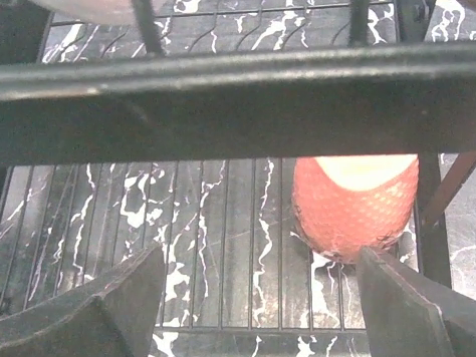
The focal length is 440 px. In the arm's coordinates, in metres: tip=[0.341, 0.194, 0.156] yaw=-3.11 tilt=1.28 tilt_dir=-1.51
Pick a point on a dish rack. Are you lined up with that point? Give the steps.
Dish rack: at (94, 103)
Spot straight below the gripper: (278, 312)
Offset right in the picture ≈ 0.001 m
Offset up in the picture ≈ -0.014 m, after correcting for the viewing angle (in raw pixels, the point is above the landing spot)
Picture right, in the arm's axes = (cos(yaw), sin(yaw)) = (cos(-3.11), sin(-3.11)) = (-1.000, -0.032)
Picture up, in the arm's axes = (-sin(yaw), cos(yaw)) = (0.032, -1.000)
Move = offset right × picture right + offset up × picture up = 0.001 × (-1.000, -0.032) + (-0.014) × (0.032, -1.000) = (-0.001, 0.014) m
Goal = tip + move = (0.341, 0.194) + (-0.001, 0.014) = (0.340, 0.208) m
Length of the move = √((-0.001)² + 0.014²) = 0.014 m
Lined up (within 0.02 m)? 0.014 < 0.02, so yes
